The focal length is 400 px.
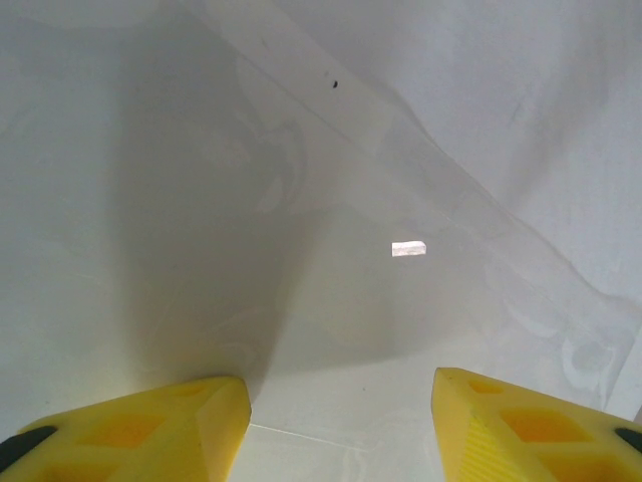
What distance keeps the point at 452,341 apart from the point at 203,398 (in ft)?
0.22

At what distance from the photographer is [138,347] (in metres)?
0.07

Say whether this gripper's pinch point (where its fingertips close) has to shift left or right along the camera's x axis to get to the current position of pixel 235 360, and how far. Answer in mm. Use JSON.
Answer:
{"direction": "left", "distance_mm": 20}

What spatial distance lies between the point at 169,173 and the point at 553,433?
0.262 ft

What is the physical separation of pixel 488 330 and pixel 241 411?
0.228 ft

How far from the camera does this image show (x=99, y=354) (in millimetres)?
72

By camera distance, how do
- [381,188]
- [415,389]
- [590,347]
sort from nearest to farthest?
[381,188], [415,389], [590,347]

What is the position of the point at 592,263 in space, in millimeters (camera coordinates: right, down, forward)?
(80, 7, 117)

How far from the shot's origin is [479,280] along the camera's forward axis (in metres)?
0.10

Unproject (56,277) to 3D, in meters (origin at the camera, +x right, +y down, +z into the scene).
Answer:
(-0.045, 0.006, 0.065)

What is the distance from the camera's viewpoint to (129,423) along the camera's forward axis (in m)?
0.07

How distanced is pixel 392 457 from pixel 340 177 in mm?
87

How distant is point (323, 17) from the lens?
0.07 metres

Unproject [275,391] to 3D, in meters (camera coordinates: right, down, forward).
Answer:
(-0.011, 0.034, 0.089)

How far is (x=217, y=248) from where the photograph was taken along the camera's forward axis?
7.3 cm

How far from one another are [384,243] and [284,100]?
3.7 centimetres

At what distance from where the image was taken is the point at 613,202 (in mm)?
110

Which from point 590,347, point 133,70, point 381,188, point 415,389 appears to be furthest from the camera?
point 590,347

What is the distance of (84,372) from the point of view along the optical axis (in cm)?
7.2

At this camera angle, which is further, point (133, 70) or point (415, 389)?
point (415, 389)

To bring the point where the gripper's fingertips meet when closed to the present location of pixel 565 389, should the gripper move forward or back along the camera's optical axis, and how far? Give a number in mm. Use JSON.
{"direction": "forward", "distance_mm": 44}

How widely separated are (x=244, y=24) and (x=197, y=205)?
0.100 feet

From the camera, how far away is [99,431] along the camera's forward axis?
6.4cm

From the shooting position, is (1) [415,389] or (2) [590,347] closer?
(1) [415,389]

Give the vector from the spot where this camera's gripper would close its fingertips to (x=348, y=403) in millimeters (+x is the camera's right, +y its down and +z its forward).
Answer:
(4, 6, 7)

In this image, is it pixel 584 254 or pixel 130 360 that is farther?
pixel 584 254

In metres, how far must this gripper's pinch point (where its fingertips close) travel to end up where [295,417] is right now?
0.01
